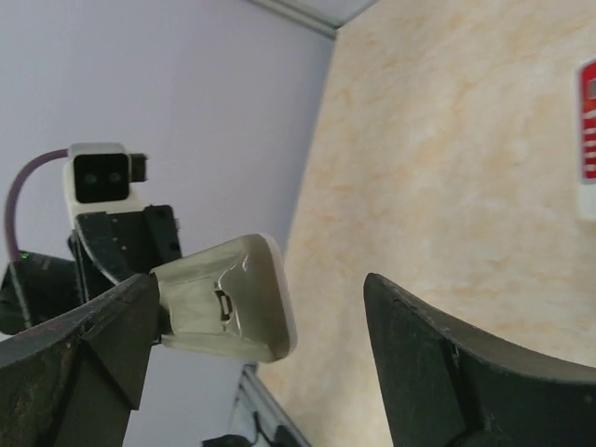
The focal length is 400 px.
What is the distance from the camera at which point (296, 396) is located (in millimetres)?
629

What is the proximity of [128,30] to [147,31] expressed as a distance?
32 millimetres

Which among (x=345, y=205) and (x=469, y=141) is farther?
(x=345, y=205)

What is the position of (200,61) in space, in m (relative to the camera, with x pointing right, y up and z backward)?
(-0.185, 0.307, -0.753)

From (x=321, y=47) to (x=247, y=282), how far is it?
81.4cm

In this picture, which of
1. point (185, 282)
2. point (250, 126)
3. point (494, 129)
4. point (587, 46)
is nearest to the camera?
point (185, 282)

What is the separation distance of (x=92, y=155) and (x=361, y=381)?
40.2cm

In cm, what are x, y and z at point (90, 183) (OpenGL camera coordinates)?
(-15.8, 3.0, -29.5)

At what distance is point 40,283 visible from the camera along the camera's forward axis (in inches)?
12.30

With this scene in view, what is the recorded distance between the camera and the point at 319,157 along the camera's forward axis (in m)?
0.746

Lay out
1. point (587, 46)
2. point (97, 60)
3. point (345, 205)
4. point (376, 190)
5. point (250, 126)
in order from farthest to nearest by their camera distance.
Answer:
point (250, 126) → point (97, 60) → point (345, 205) → point (376, 190) → point (587, 46)

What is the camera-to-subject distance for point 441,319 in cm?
10.1

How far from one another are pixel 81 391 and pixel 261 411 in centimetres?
69.7

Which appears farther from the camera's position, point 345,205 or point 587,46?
point 345,205

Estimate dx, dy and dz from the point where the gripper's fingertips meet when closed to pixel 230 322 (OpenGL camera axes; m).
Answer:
(-0.012, -0.017, -0.007)

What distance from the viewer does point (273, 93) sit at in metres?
0.819

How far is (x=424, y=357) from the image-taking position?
9.3cm

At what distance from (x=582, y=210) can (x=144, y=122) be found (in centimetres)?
66.1

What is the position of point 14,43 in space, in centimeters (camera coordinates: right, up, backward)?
(-46.4, 29.5, -62.3)

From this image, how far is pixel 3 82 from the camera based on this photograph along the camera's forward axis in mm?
620

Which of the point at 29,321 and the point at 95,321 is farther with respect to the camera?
the point at 29,321

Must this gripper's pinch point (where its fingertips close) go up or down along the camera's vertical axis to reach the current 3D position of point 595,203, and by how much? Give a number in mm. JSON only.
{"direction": "up", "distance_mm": 36}

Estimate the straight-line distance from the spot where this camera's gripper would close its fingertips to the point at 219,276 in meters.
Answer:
0.019

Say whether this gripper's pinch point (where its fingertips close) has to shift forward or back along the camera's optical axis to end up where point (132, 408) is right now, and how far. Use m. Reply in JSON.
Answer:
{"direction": "back", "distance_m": 0.031}

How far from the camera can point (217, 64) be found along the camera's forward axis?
2.516ft

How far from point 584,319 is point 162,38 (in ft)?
2.430

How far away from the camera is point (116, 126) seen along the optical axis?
698 millimetres
